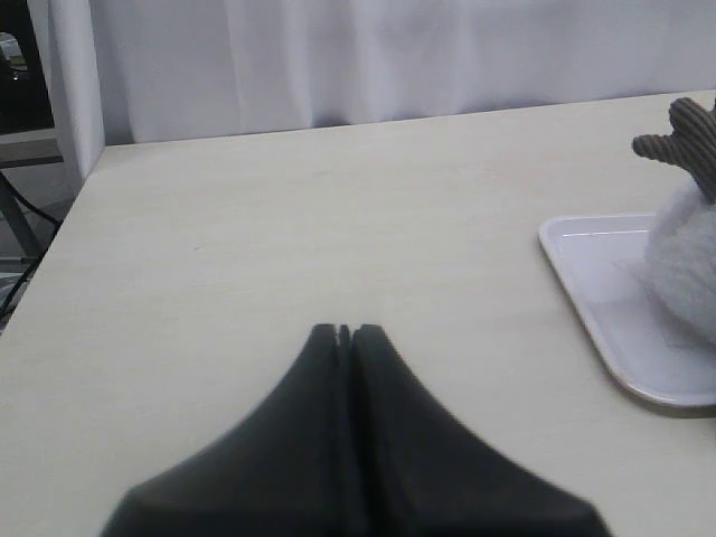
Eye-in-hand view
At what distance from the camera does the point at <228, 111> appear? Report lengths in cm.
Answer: 66.5 centimeters.
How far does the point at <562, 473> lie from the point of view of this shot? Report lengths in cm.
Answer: 28.4 centimeters.
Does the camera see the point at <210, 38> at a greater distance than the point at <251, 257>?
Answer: Yes.
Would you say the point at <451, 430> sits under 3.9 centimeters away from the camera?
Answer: No.
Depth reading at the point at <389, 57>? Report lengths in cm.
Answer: 64.8 centimeters.
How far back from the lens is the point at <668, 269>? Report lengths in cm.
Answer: 33.7 centimeters.
